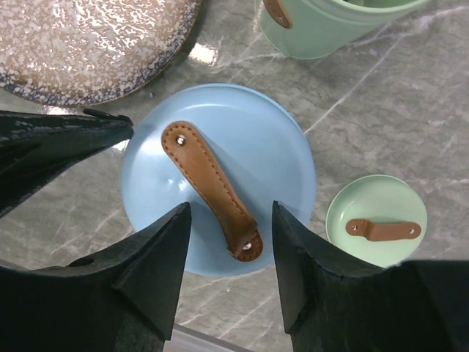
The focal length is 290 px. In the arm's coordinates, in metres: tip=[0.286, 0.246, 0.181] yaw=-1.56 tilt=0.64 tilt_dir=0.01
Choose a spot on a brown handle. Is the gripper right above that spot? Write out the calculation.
Brown handle: at (213, 191)
Going straight down, the gripper lands at: (229, 210)
Offset right in the image ≈ -0.008 m
Offset up in the image ≈ 0.013 m
Image right, in the arm's axes = (cos(yaw), sin(yaw)) = (cos(-1.56), sin(-1.56)) = (0.011, -1.000)
Image up, in the arm's axes = (-sin(yaw), cos(yaw)) = (1.000, 0.011)
Move = offset right × image right + offset up × image up = -0.008 × (0.011, -1.000) + 0.013 × (1.000, 0.011) = (0.013, 0.008) m
Goal = tip + move = (0.286, 0.246) + (0.013, 0.008) = (0.299, 0.254) m
Distance to move = √(0.013² + 0.008²) = 0.015 m
Lined up (within 0.02 m)? 0.015 < 0.02, so yes
